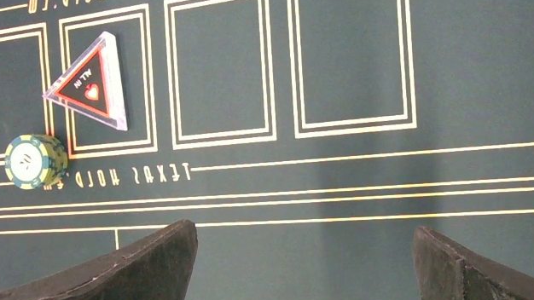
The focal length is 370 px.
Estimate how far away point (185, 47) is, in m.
0.26
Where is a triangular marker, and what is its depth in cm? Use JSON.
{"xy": [85, 90], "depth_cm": 26.6}
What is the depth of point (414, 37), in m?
0.23
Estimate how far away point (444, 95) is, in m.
0.22
